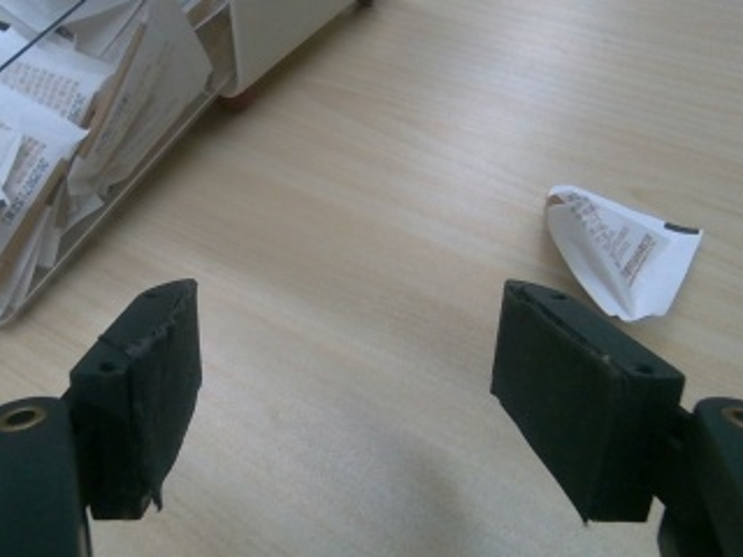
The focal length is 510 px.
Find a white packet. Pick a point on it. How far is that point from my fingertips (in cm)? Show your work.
Where the fingertips would meet: at (340, 307), depth ≈ 11.2 cm
White packet: at (628, 251), depth ≈ 15.5 cm
Ahead = object depth - fingertip depth = 15.5 - 11.2 = 4.3 cm
Right of the fingertips ≈ 9.2 cm
Down from the fingertips ≈ -1.5 cm
Straight-line distance = √(ahead² + right² + down²) = √(4.3² + 9.2² + (-1.5)²) = 10.3 cm
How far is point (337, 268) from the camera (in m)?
0.165
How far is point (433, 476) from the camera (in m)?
0.125
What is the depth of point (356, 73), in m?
0.236
